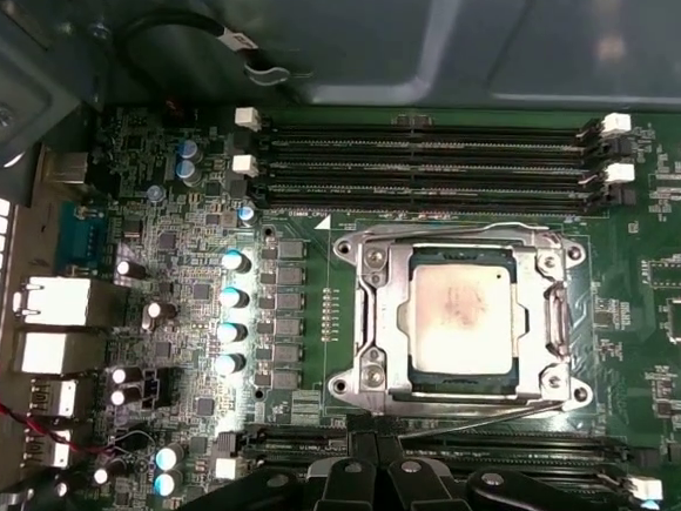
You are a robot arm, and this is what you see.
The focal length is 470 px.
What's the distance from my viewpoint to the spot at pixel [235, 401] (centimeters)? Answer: 18.6 centimeters
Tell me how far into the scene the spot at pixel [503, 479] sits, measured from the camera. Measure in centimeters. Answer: 10.5 centimeters
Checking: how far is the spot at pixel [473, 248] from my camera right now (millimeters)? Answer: 188 millimeters
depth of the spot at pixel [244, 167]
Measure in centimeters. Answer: 18.1 centimeters
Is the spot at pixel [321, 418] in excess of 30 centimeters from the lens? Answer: No
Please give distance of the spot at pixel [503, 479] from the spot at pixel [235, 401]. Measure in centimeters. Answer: 11.3 centimeters
